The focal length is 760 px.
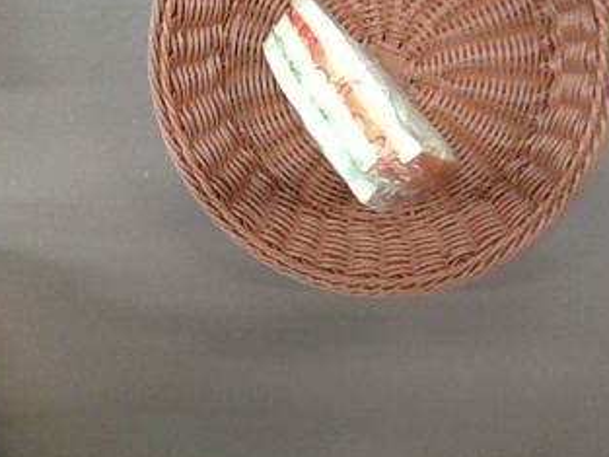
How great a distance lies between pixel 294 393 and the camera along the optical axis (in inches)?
24.18

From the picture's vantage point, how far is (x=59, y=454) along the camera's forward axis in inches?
26.15

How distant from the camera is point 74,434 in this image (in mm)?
657

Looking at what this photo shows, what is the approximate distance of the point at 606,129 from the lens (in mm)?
463

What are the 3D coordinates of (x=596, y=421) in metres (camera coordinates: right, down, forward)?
(0.236, 0.155, 0.583)

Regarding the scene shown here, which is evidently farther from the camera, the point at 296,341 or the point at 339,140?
the point at 296,341

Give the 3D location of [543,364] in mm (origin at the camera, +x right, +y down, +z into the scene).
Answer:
(189, 107, 576)

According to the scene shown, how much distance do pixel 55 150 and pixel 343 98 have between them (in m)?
0.250

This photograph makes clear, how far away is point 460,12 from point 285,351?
28.6 centimetres

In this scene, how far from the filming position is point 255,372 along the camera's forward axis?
614 millimetres

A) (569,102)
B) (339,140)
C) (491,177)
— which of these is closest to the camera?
(339,140)

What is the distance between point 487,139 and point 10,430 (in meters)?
0.474

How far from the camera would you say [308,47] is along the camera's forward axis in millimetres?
475

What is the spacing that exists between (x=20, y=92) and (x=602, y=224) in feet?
1.426

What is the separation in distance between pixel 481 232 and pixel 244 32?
210 mm

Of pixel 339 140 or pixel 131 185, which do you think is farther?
pixel 131 185

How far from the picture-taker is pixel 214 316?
60.5 cm

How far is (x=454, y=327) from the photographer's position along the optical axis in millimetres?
578

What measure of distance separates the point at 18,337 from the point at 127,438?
0.408 feet

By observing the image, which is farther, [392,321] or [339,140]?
[392,321]

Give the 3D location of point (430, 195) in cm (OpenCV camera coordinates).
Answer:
(9.0, -2.3, 53.7)

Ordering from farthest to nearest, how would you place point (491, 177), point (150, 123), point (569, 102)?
1. point (150, 123)
2. point (491, 177)
3. point (569, 102)

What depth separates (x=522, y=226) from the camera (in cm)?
49.1
